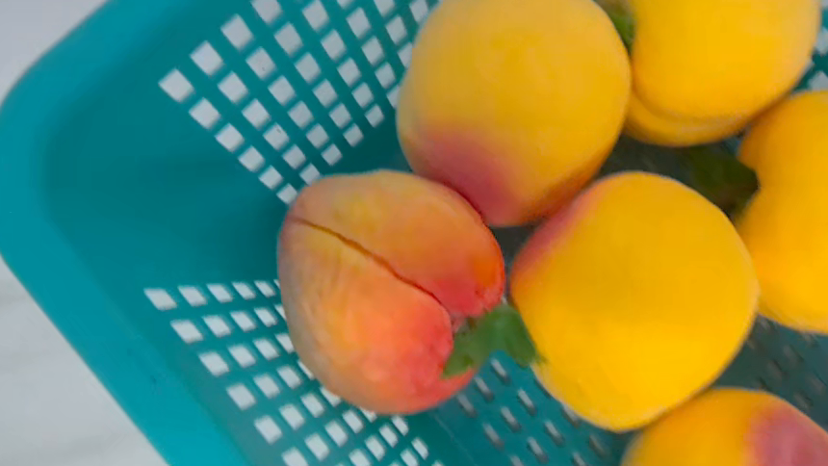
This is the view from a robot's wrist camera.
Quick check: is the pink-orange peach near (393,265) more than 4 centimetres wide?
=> yes
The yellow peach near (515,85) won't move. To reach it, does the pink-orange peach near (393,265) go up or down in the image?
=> up
